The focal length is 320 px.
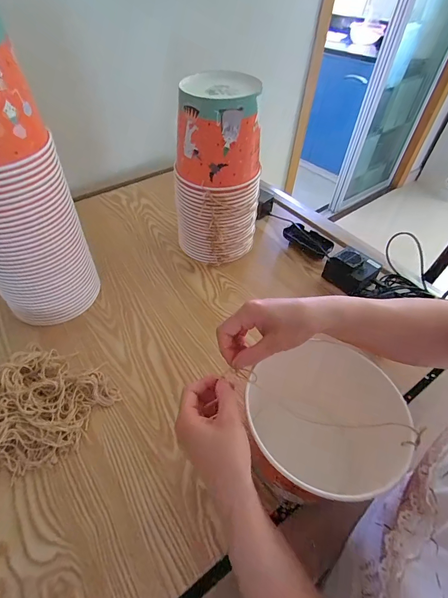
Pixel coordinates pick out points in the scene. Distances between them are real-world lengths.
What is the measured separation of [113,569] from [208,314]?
1.198ft

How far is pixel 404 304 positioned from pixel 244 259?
34.2 cm

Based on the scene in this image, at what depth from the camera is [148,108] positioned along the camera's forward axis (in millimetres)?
654

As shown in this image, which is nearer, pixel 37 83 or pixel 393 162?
pixel 37 83

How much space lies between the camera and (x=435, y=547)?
0.836 feet

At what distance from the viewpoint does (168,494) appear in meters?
0.383

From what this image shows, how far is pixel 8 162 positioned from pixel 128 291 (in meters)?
0.295

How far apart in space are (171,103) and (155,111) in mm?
40

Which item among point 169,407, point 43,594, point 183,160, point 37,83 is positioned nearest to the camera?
point 43,594

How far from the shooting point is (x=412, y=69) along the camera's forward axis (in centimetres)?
168.4

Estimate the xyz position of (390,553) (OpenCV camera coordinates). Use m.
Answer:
(0.135, 0.209, 0.275)

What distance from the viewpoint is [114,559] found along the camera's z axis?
34.0 cm

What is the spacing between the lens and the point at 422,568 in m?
0.247

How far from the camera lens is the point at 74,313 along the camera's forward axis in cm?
54.7

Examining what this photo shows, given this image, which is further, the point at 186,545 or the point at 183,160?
the point at 183,160

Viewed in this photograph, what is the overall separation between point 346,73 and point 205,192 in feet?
6.084

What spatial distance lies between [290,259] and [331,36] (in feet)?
6.941

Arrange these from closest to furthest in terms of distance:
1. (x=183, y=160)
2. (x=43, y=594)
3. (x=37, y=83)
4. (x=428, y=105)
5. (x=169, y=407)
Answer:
1. (x=43, y=594)
2. (x=169, y=407)
3. (x=183, y=160)
4. (x=37, y=83)
5. (x=428, y=105)

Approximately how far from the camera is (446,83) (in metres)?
1.836

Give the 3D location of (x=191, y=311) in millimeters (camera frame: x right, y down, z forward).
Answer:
(-63, 20, 573)

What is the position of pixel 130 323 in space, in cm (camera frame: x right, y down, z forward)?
(-16.7, 4.1, 54.5)

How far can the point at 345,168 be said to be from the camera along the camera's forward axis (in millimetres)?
1993

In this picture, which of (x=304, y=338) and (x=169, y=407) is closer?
(x=304, y=338)
